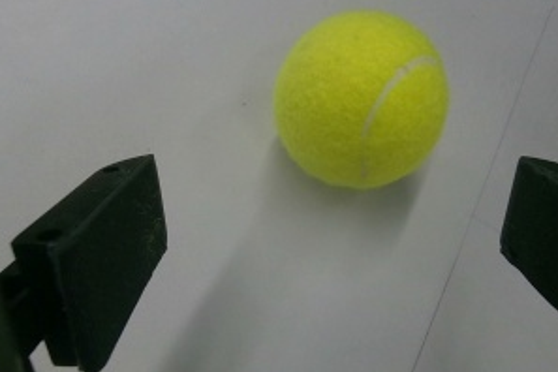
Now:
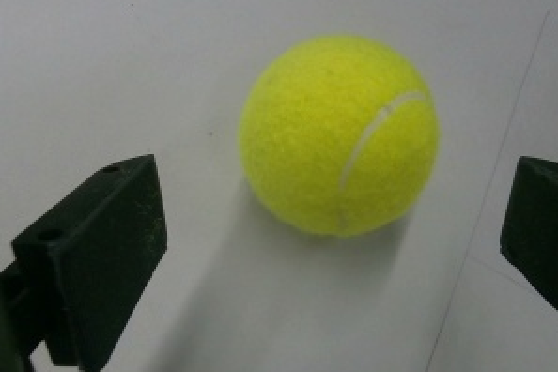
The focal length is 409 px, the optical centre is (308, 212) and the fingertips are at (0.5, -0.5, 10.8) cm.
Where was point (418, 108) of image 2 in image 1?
[430, 70]
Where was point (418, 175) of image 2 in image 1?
[430, 129]
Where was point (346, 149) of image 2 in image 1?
[369, 101]
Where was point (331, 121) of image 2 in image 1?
[357, 77]
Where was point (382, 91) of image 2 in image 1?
[400, 53]
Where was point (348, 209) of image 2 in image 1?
[369, 156]
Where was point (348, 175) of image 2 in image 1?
[370, 124]
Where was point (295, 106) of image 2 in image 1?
[326, 65]
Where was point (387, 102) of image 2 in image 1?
[405, 63]
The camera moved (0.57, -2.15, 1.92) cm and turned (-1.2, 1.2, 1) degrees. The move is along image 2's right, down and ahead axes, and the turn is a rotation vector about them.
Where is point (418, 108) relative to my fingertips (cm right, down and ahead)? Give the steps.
Match in image 1: (430, 70)
Lens distortion: small
Corrected for the turn = (430, 70) rotated by (1.2, -1.2, -1) degrees = (419, 59)
Parallax in y = 59 - 108 = -49 px
Pixels from centre = 59 - 212 = -153 px
Depth = (focal length * move down - pixels from centre * move ahead) / parallax = (409 * (-2.15) - (-153) * 1.92) / (-49) = (-879.35 - (-293.76)) / (-49) = -585.59 / (-49) = 12.0 cm
Right of the camera = (x - centre x) * depth / focal length = (418 - 308) * 12.0 / 409 = 3.2 cm
Down from the camera = (y - centre y) * depth / focal length = (108 - 212) * 12.0 / 409 = -3.1 cm
From the fingertips = (right, down, depth) - fingertips = (3.2, -3.1, 12.0) - (0.5, -0.5, 10.8) = (2.7, -2.6, 1.2) cm
Between the fingers? no
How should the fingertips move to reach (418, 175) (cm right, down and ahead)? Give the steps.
Match in image 1: (430, 129)
Lens distortion: small
Corrected for the turn = (430, 129) rotated by (1.2, -1.2, -1) degrees = (420, 119)
Parallax in y = 119 - 175 = -56 px
Pixels from centre = 119 - 212 = -93 px
Depth = (focal length * move down - pixels from centre * move ahead) / parallax = (409 * (-2.15) - (-93) * 1.92) / (-56) = (-879.35 - (-178.56)) / (-56) = -700.79 / (-56) = 12.5 cm
Right of the camera = (x - centre x) * depth / focal length = (418 - 308) * 12.5 / 409 = 3.4 cm
Down from the camera = (y - centre y) * depth / focal length = (175 - 212) * 12.5 / 409 = -1.1 cm
From the fingertips = (right, down, depth) - fingertips = (3.4, -1.1, 12.5) - (0.5, -0.5, 10.8) = (2.9, -0.6, 1.7) cm
Between the fingers? no
